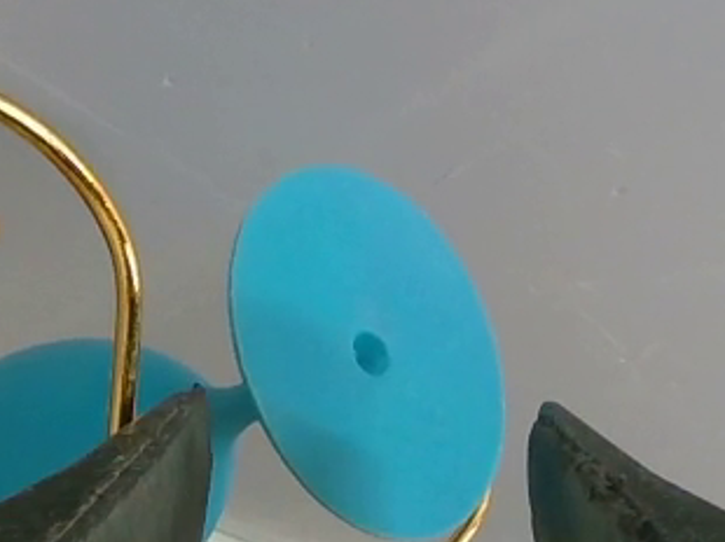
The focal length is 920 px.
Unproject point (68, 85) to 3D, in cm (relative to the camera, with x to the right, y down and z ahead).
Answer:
(-8.9, -5.6, 28.0)

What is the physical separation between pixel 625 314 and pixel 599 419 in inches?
4.31

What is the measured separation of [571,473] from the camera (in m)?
0.11

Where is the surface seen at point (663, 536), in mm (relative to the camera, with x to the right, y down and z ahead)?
(29, 26, 87)

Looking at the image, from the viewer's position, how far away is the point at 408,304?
186 millimetres

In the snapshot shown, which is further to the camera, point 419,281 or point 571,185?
point 571,185

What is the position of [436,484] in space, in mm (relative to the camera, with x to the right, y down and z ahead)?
(14, 40, 170)

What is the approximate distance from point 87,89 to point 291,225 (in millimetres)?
141

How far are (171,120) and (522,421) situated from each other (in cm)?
27.2

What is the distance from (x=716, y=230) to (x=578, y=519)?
0.858ft

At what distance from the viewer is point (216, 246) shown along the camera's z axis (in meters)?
0.35

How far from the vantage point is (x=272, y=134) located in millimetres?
298

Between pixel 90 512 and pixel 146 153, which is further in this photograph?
pixel 146 153

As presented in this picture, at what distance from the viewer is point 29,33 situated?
263mm

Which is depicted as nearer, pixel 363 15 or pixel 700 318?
pixel 363 15

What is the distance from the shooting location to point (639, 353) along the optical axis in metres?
0.42

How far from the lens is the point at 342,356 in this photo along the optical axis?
0.17 metres

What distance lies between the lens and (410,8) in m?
0.26

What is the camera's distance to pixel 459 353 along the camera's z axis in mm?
191

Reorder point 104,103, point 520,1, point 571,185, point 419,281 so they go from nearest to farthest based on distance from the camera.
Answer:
point 419,281
point 520,1
point 104,103
point 571,185

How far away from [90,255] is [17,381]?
0.449ft

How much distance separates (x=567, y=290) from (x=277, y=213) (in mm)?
234

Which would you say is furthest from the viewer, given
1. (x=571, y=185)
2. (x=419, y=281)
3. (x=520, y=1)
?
(x=571, y=185)
